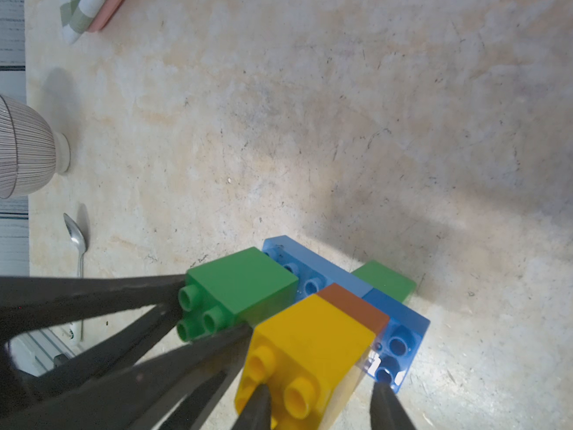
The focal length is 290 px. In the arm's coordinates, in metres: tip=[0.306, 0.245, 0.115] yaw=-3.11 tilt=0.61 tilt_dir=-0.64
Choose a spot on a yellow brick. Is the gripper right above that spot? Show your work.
Yellow brick: pixel (309, 346)
Where the gripper would land: (328, 389)
Gap right in the picture ≈ -0.002 m
Gap up in the picture ≈ 0.016 m
Picture right, in the arm's axes = (cos(yaw), sin(yaw)) = (cos(-3.11), sin(-3.11)) = (-1.000, -0.032)
Picture up, in the arm's axes = (-sin(yaw), cos(yaw)) = (0.032, -1.000)
Move = gap right * picture right + gap up * picture up = -0.002 * (-1.000, -0.032) + 0.016 * (0.032, -1.000) = (0.003, -0.016) m
Goal = tip + move = (0.306, 0.245) + (0.003, -0.016) = (0.309, 0.229) m
Length of the move = sqrt(0.003^2 + (-0.016)^2) = 0.016 m
Lined up (within 0.02 m)? 0.016 < 0.02, so yes
